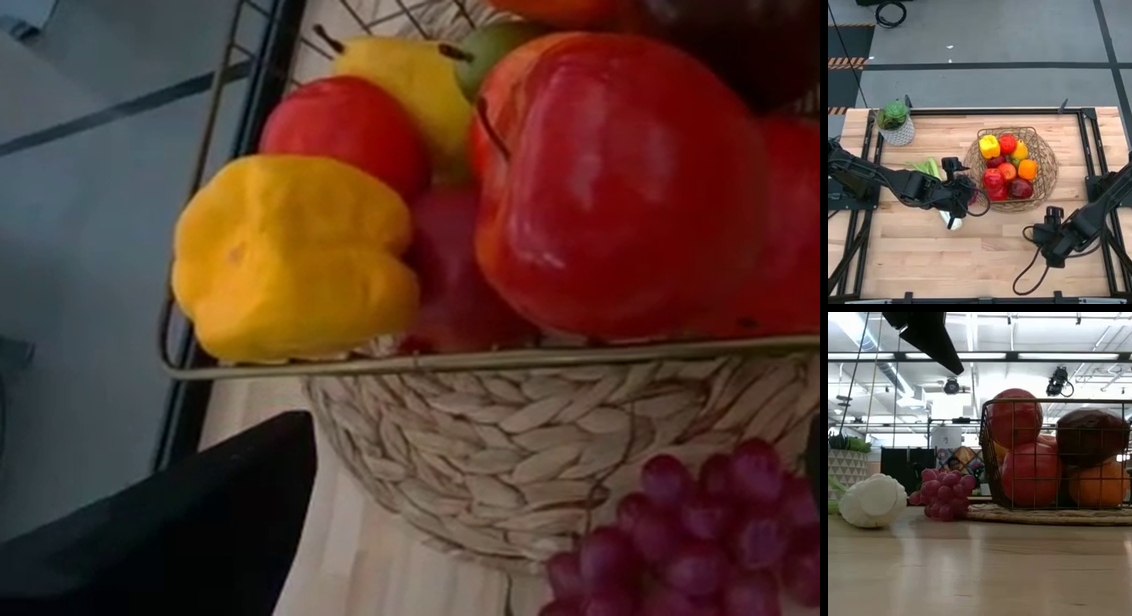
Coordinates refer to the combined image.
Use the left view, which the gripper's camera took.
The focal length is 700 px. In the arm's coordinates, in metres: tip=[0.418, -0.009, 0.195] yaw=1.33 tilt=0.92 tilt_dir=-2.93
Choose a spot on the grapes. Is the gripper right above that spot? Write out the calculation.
Grapes: at (692, 572)
Spot straight below the gripper: (776, 559)
Error right in the picture ≈ -0.026 m
Error up in the picture ≈ -0.002 m
Picture right, in the arm's axes = (cos(yaw), sin(yaw)) = (cos(1.33), sin(1.33)) = (0.238, 0.971)
Picture up, in the arm's axes = (-sin(yaw), cos(yaw)) = (-0.971, 0.238)
Move = error right * picture right + error up * picture up = -0.026 * (0.238, 0.971) + (-0.002) * (-0.971, 0.238) = (-0.004, -0.026) m
New position = tip + move = (0.418, -0.009) + (-0.004, -0.026) = (0.414, -0.035) m
Length of the move = sqrt((-0.004)^2 + (-0.026)^2) = 0.026 m
Lined up (within 0.02 m)? 0.026 >= 0.02, so no
